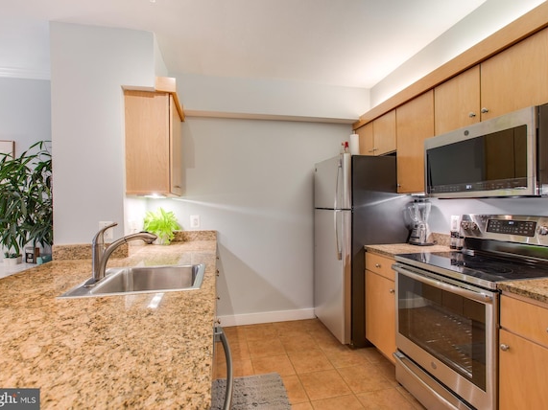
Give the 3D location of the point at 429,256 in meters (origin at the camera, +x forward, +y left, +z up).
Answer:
(1.79, -1.01, -0.33)

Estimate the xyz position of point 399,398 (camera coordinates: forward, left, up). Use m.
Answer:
(1.76, -0.80, -1.23)

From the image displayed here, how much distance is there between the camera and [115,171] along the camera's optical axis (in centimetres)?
193

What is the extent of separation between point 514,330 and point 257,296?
2.19m

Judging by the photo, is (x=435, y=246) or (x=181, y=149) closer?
(x=435, y=246)

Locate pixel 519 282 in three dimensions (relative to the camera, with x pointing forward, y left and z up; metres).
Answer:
(1.18, -1.05, -0.33)

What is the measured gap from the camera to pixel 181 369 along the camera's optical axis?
59cm

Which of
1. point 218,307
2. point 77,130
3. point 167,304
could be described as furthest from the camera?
point 218,307

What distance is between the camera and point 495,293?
1209mm

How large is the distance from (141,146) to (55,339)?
1.56 m

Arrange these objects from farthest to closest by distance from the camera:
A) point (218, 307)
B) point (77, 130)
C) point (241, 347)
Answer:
point (218, 307) > point (241, 347) > point (77, 130)

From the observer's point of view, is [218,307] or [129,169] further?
[218,307]

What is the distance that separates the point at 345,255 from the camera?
2307mm

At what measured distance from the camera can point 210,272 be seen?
1475 mm

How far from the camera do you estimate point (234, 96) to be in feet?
9.03

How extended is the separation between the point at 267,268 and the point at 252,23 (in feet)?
7.14

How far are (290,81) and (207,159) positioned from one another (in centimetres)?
115

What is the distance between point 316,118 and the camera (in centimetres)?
290

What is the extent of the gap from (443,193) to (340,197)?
767mm

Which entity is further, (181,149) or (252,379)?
(181,149)

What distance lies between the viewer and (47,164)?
7.29 ft

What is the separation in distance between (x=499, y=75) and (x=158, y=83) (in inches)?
83.8

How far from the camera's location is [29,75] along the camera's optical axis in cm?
255
